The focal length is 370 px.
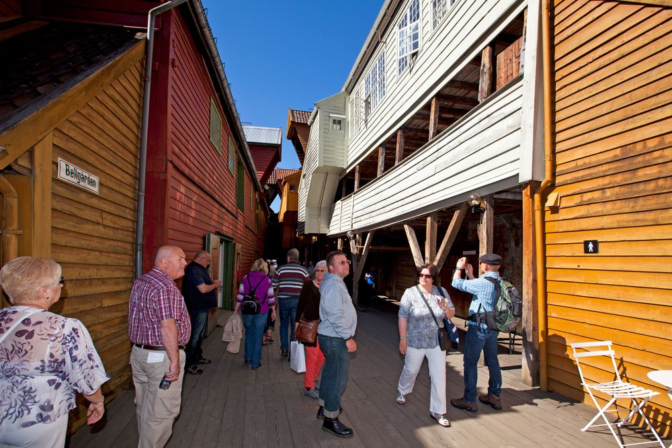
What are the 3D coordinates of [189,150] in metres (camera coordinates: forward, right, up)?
(6.82, -2.71, 1.36)

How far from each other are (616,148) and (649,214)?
83 centimetres

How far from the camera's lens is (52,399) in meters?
1.90

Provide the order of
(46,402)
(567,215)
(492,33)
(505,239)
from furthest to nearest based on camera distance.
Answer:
1. (505,239)
2. (492,33)
3. (567,215)
4. (46,402)

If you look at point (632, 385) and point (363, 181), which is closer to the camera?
point (632, 385)

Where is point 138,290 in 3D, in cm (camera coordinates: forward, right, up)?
(277, -148, -50)

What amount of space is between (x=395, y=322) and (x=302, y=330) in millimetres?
6937

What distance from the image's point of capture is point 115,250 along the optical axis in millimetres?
4574

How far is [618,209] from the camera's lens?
13.5ft

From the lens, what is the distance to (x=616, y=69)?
4184 millimetres

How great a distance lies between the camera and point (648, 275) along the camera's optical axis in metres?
3.78

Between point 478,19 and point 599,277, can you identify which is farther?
point 478,19

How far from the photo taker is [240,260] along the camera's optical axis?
14289 millimetres

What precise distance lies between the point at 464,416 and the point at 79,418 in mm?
3911

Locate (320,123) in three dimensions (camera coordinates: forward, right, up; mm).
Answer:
(13914, -596, 3780)

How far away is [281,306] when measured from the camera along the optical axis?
5945 millimetres

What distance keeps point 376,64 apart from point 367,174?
452cm

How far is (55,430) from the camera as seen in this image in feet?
6.30

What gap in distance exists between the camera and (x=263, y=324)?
18.1 feet

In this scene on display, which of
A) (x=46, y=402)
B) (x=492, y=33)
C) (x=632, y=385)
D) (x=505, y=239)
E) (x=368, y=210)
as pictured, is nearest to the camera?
(x=46, y=402)

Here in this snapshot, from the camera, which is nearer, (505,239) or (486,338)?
(486,338)

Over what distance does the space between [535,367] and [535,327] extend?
53cm

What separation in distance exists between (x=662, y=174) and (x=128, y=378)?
657cm
